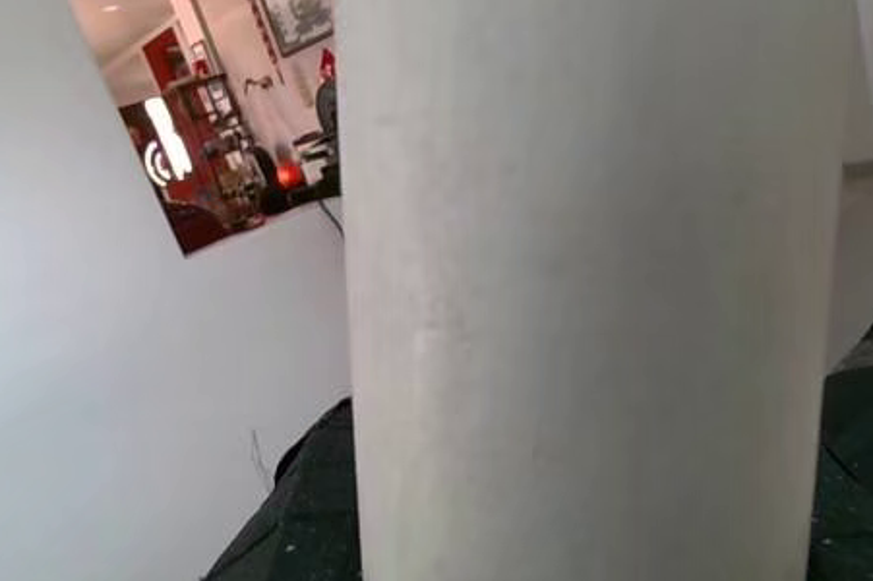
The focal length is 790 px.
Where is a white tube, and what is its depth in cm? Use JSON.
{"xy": [593, 49], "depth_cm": 5.0}
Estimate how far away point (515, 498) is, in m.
0.053
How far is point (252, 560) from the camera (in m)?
0.066
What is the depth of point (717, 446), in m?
0.054
